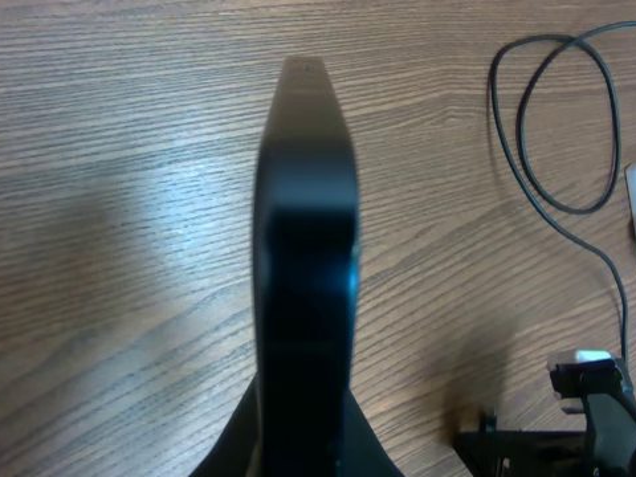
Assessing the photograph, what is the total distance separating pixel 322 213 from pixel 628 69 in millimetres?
582

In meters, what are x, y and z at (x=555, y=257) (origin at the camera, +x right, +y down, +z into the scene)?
(0.231, 0.019, 0.424)

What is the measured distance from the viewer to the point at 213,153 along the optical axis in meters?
0.27

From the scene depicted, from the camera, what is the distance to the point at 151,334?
0.26 meters

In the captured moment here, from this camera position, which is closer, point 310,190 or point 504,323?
point 310,190

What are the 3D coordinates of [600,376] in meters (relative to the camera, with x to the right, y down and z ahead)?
(0.186, 0.091, 0.286)

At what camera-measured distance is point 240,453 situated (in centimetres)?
6.1

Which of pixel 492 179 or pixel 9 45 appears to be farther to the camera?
pixel 492 179

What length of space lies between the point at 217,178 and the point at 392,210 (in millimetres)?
138

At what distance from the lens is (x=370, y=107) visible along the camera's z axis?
1.076ft

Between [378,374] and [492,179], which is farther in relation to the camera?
[492,179]

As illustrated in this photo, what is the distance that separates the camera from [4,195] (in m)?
0.22

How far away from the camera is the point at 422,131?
35.0cm

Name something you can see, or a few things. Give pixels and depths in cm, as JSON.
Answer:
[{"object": "phone", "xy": [304, 239], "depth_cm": 4.7}]

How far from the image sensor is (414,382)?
345 millimetres

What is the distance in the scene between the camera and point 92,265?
0.24 metres

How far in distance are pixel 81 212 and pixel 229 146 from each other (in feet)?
0.32

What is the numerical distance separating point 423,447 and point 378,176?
22.0cm
